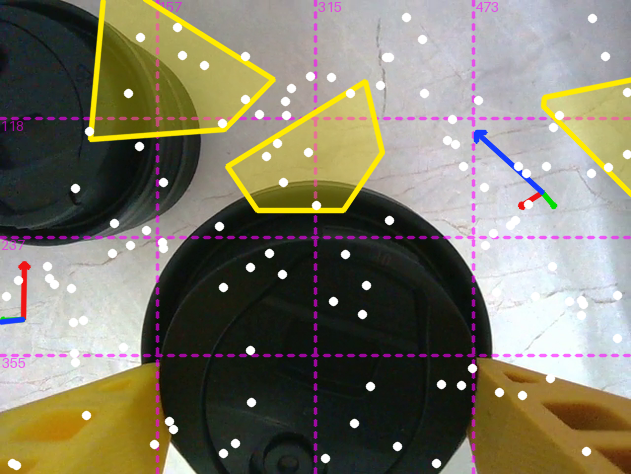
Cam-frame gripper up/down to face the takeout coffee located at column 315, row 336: Up.
